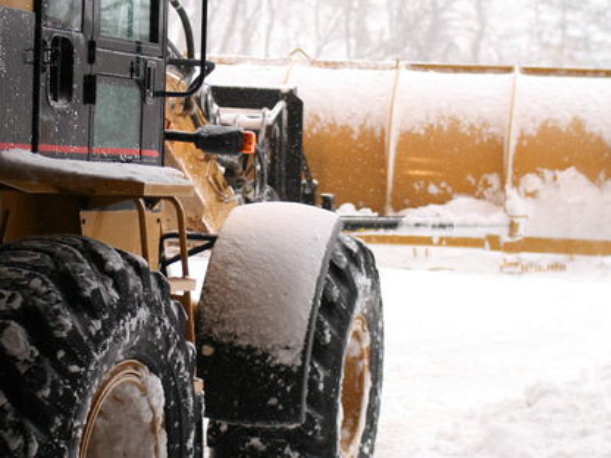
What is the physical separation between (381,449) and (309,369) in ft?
7.80

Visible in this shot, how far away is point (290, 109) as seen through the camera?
11.3 meters

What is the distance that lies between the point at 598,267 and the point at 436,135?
81.4 inches

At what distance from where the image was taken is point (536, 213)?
15876mm

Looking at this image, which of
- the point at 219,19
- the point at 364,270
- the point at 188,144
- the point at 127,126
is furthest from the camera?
the point at 219,19

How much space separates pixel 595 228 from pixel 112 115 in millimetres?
10834

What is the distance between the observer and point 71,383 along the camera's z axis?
4196mm

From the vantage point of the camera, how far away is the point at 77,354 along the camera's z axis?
4.22 meters

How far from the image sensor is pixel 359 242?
6817 millimetres

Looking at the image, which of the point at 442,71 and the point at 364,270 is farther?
the point at 442,71

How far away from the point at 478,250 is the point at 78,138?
10.8 metres

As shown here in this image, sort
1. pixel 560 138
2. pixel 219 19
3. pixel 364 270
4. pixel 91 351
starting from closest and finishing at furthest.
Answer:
pixel 91 351
pixel 364 270
pixel 560 138
pixel 219 19

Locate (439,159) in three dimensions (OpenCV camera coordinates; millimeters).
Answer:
(1356, -711, 16154)

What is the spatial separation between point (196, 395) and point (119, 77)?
121 cm

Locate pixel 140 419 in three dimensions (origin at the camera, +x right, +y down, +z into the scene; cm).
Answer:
(-50, 58, 477)

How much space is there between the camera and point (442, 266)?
1578cm

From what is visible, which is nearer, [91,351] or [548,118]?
[91,351]

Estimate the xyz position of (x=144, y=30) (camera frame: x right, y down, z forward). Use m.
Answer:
(-0.60, -0.74, 5.82)

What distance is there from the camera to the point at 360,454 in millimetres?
6917

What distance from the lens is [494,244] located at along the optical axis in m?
15.8

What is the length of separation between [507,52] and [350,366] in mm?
47114

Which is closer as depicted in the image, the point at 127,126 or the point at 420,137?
the point at 127,126

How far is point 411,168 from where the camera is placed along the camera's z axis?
16.1m
